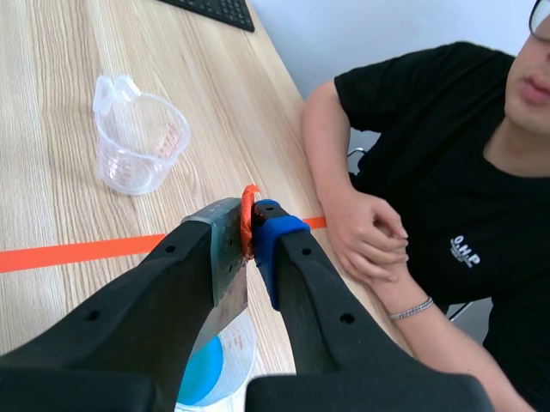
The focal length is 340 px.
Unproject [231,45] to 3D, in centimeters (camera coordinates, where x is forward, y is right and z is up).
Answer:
(68.8, -10.0, 32.5)

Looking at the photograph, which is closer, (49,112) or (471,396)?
(471,396)

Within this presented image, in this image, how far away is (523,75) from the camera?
0.39 meters

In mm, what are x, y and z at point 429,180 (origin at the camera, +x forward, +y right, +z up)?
(560, 249, 39)

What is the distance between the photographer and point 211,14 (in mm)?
698

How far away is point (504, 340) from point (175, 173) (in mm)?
522

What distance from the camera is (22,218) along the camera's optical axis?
1.041 feet

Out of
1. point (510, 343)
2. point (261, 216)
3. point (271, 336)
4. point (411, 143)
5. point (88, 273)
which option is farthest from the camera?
point (411, 143)

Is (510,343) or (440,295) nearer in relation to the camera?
(510,343)

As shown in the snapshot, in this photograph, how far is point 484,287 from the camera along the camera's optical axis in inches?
20.79

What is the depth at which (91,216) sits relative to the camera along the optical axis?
0.35 metres

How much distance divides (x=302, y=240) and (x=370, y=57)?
88.6 cm

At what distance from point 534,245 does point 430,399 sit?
1.819ft

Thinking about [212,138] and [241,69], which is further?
[241,69]

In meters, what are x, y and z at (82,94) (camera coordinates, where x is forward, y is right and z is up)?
(0.430, -0.255, 0.141)

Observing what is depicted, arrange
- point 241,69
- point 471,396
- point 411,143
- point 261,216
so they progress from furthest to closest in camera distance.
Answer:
1. point 241,69
2. point 411,143
3. point 261,216
4. point 471,396

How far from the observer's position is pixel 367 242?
0.47m

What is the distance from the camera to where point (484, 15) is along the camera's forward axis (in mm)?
735

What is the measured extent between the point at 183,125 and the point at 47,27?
0.920ft

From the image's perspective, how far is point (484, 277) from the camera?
1.703ft

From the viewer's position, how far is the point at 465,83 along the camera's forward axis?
0.53 metres

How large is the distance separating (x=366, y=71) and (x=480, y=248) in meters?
0.36

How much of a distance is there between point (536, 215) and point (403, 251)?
191 mm
